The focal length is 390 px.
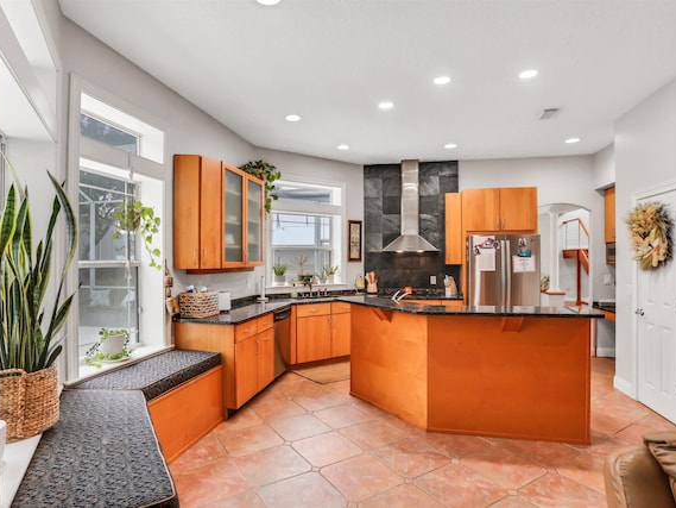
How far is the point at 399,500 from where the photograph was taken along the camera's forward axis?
2.19 metres

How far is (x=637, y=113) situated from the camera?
3784mm

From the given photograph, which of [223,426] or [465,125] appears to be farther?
[465,125]

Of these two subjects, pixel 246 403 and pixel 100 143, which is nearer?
pixel 100 143

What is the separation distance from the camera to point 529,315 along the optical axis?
9.35 ft

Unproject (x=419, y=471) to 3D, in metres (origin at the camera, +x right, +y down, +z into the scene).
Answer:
(0.52, 1.38, 2.49)

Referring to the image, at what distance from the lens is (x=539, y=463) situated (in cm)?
261

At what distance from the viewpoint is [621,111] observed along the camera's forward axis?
12.9ft

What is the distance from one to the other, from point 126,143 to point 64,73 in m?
0.83

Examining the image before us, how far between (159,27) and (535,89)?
301cm

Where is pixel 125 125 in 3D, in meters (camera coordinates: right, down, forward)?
(-1.67, -1.01, 3.04)

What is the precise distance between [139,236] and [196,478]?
6.17 ft

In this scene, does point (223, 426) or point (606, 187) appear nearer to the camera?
point (223, 426)

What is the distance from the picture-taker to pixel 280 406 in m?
3.59

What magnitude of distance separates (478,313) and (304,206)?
10.5 feet

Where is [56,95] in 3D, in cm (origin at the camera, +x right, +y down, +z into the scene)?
(-161, -91, 221)

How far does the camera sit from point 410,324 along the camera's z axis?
321cm

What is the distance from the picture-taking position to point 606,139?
190 inches

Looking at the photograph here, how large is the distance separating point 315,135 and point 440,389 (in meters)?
3.11

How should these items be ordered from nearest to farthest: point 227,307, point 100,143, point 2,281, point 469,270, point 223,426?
point 2,281, point 100,143, point 223,426, point 227,307, point 469,270

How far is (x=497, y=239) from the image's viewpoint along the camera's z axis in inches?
200

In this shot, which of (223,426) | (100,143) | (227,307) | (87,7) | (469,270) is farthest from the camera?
(469,270)

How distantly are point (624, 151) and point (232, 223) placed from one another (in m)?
4.04
